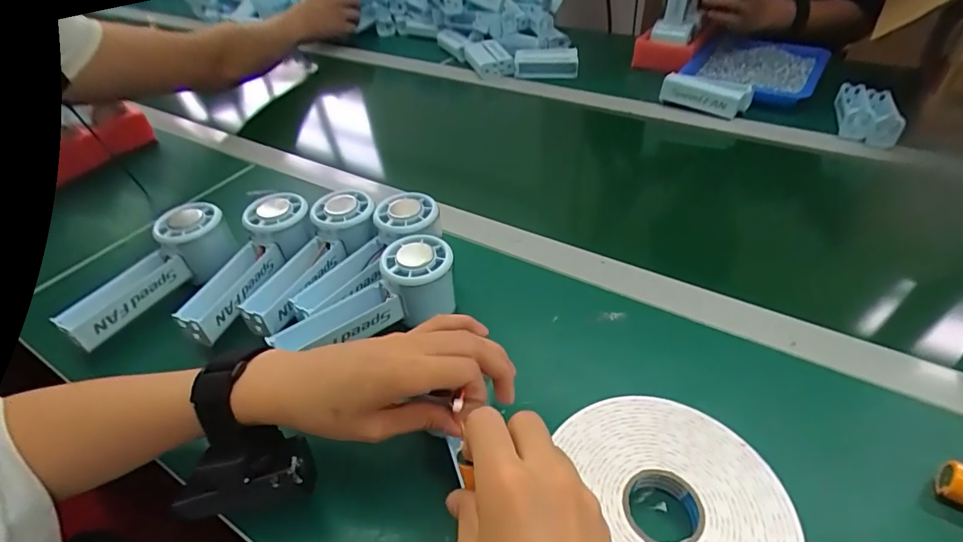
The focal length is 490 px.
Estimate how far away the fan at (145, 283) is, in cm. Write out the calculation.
Endpoints: (77, 346), (221, 210)
True size ~ 17.0 cm
Size in the image = sqrt((221 - 77)**2 + (346 - 210)**2) = 198 px
Distance = focal length * true size / size in the image = 490 * 17.0 / 198 = 42.1 cm
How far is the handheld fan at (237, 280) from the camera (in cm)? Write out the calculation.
Endpoints: (303, 197), (181, 328)
True size ~ 15.2 cm
Size in the image = sqrt((303 - 181)**2 + (328 - 197)**2) = 179 px
Distance = focal length * true size / size in the image = 490 * 15.2 / 179 = 41.6 cm
